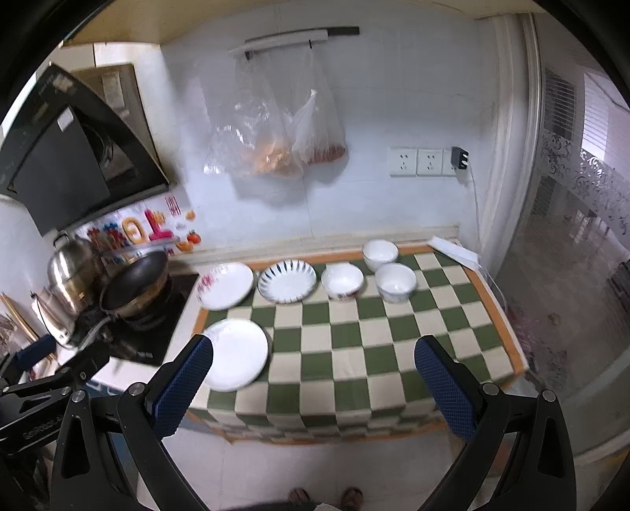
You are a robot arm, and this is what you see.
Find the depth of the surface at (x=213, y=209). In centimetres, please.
approximately 75.0 centimetres
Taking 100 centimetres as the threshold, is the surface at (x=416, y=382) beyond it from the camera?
no
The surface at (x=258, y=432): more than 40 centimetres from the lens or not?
yes
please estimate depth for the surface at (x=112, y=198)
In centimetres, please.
approximately 58.2 centimetres
